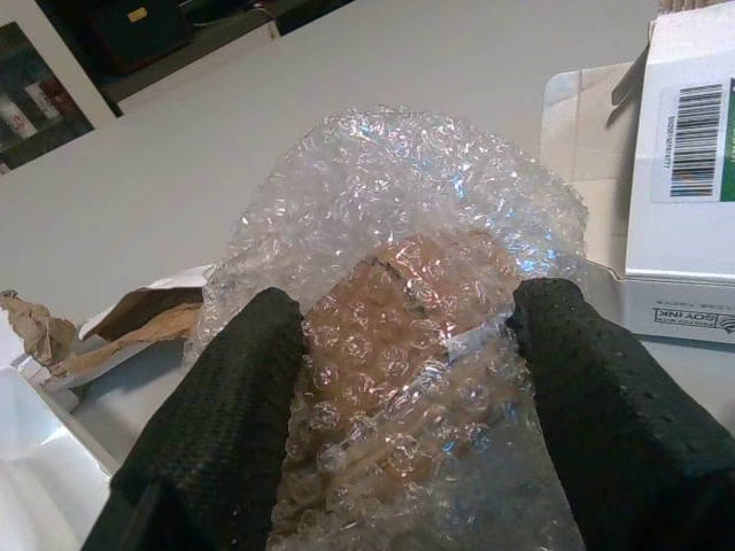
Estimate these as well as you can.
Is the spot at (477, 520) less than 200 mm from the camera? Reply YES or NO. YES
distance camera the spot at (408, 321)
[mm] Digits only. 96
Pick the nearer of the spot at (533, 243) and the spot at (578, 321). spot at (578, 321)
Depth estimate for the spot at (239, 307), please. [mm] Digits only. 112
How far away from the viewer does the spot at (284, 406) sit? [mm] Digits only. 78
Determine the distance from the spot at (477, 520) to the spot at (239, 307). [mm] Digits only. 69
